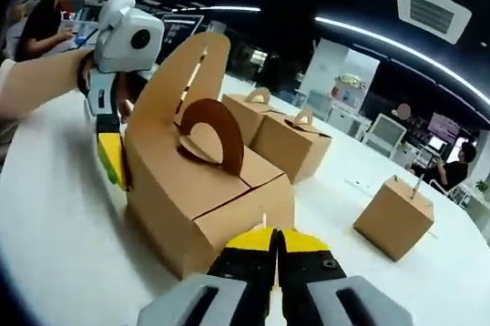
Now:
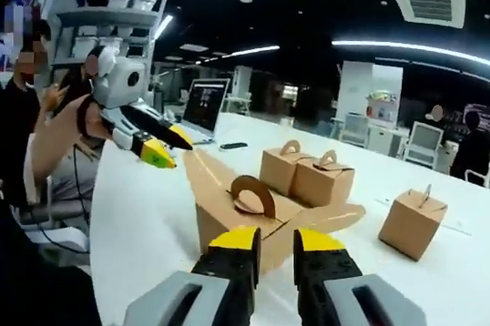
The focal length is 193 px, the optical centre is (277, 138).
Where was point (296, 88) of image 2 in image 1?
[265, 55]
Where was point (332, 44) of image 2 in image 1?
[315, 19]
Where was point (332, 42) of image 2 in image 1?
[316, 17]
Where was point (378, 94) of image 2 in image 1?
[348, 77]
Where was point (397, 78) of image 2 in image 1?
[371, 69]
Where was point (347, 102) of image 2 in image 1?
[314, 78]
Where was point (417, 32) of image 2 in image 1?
[406, 32]
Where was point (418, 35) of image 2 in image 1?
[406, 35]
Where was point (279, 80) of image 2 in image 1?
[250, 43]
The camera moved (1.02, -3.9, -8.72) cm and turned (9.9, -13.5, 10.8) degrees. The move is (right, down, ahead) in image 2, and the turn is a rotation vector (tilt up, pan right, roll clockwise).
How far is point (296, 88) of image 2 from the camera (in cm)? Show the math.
Match in image 1: (265, 55)
Lens distortion: too large to triangulate
Depth by eye ~ 494.5 cm
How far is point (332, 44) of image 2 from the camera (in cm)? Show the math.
Match in image 1: (315, 19)
Lens distortion: too large to triangulate
Depth by eye ~ 387.4 cm
